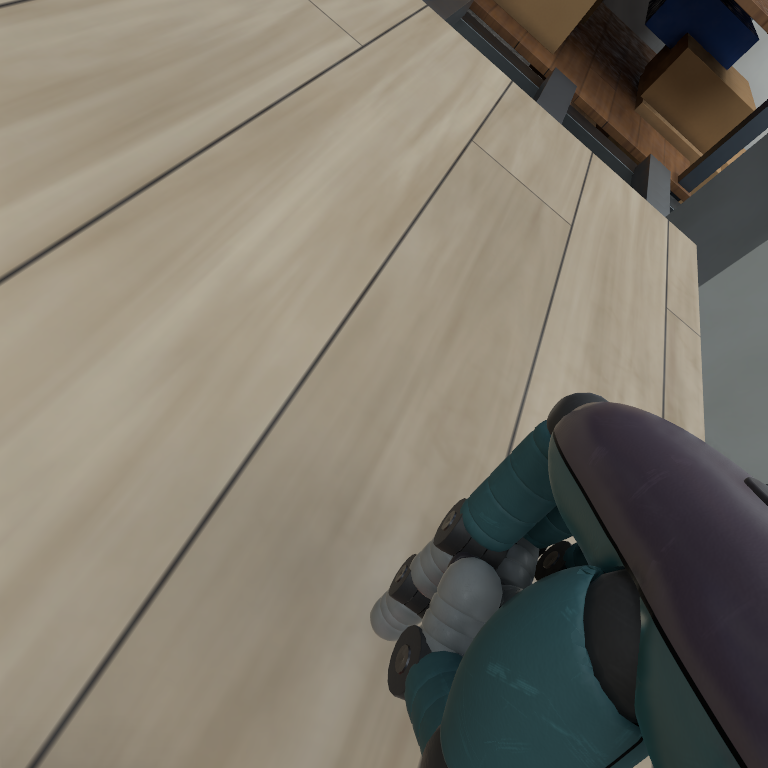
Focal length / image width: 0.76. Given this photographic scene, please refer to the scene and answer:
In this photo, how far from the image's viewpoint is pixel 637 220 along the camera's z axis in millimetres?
737

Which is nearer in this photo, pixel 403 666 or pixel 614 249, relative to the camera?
pixel 403 666

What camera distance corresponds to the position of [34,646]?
211 mm

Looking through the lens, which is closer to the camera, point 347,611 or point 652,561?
point 652,561

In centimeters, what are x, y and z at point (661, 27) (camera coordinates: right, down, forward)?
(113.3, -145.6, 240.5)

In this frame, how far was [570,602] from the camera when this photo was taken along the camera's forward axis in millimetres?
92

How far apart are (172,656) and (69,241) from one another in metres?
0.208

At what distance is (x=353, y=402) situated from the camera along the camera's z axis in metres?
0.346

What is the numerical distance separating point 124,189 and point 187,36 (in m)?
0.182

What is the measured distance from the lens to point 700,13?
2.333 m

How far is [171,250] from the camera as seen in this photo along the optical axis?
33.2cm

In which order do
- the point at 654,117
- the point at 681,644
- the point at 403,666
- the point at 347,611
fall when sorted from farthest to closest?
1. the point at 654,117
2. the point at 347,611
3. the point at 403,666
4. the point at 681,644

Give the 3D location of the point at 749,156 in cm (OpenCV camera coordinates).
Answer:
(78.9, -49.1, 127.1)

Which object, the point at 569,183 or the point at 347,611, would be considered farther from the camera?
the point at 569,183

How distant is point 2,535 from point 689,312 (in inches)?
26.96

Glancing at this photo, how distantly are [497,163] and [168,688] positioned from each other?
1.817 feet

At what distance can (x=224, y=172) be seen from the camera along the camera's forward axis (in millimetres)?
387

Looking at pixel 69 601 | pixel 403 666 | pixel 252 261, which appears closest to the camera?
pixel 403 666

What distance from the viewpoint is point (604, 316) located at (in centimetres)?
56.2

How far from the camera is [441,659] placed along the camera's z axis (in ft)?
0.447

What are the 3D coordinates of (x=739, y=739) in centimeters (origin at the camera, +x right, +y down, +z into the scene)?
(3.9, 3.9, 6.5)

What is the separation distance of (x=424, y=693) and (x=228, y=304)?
254 millimetres

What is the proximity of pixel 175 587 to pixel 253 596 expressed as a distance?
0.111ft
